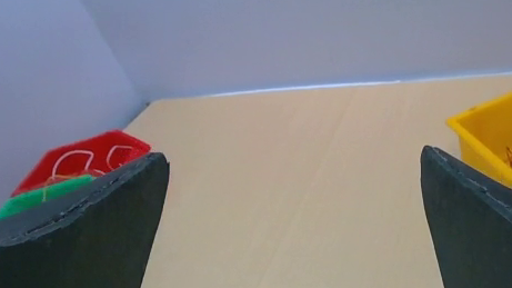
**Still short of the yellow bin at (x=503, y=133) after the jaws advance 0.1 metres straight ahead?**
yes

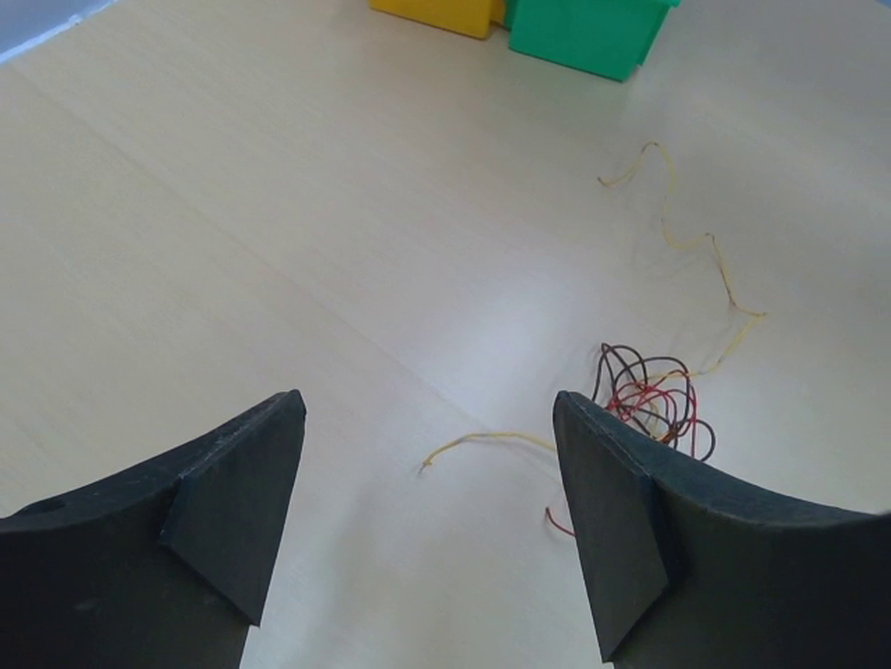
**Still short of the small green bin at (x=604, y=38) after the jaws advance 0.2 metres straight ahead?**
yes

